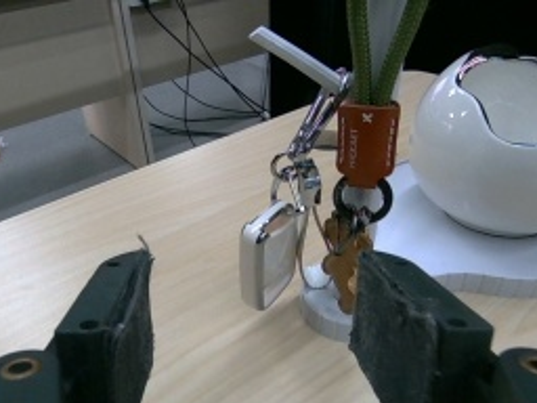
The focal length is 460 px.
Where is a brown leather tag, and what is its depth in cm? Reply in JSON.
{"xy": [368, 120], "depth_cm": 18.8}
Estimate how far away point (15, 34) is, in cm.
132.9
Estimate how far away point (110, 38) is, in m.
1.493
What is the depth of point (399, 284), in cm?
8.5
